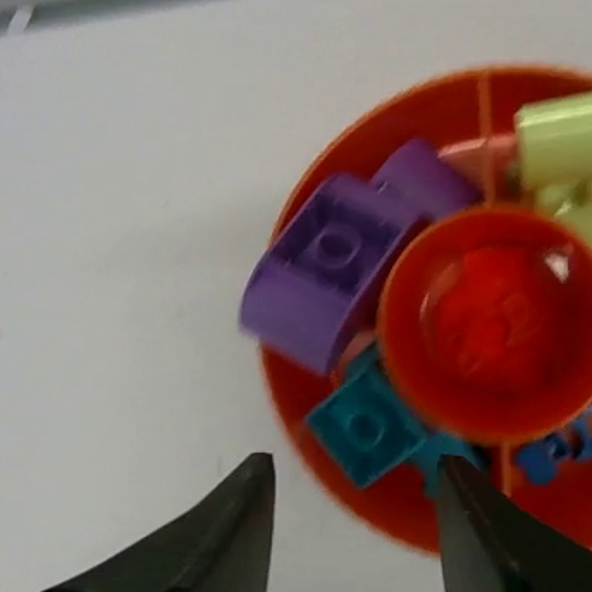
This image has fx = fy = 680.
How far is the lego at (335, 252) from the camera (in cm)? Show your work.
Real span ~ 5.8 cm
Opposite edges: (280, 352), (372, 188)
Span in the image = sqrt((372 - 280)**2 + (352 - 188)**2) = 188 px
Depth = focal length * real span / span in the image = 680 * 5.8 / 188 = 21.0 cm
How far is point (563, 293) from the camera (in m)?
0.240
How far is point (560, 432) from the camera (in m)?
0.253
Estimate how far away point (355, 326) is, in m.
0.198
